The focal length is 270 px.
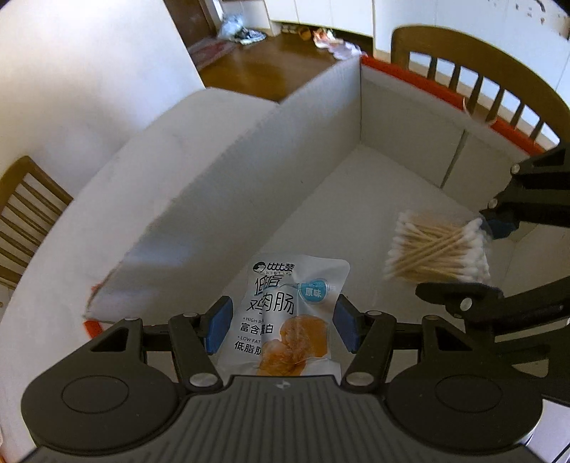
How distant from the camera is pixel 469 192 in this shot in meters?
0.192

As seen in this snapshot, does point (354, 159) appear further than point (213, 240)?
Yes

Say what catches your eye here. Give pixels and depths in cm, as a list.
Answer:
- white tabletop (153, 171): 31.0 cm

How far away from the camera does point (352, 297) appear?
197 mm

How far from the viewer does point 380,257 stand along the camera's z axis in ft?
0.680

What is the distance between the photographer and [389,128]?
212 millimetres

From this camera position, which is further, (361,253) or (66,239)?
(66,239)

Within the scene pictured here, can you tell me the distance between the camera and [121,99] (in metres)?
0.770

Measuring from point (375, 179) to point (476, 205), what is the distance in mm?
103

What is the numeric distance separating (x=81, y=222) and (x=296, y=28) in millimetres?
2346

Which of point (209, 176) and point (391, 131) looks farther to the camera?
point (391, 131)

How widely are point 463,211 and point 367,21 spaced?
180.8 centimetres

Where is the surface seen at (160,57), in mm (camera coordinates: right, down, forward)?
(-473, -698, 778)

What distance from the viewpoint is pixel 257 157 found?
0.540 ft

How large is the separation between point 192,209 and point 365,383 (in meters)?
0.128

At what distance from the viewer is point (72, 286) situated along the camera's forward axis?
0.863ft

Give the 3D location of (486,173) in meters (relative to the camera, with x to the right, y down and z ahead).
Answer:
(0.163, -0.051, 0.163)

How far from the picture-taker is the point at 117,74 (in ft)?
2.270
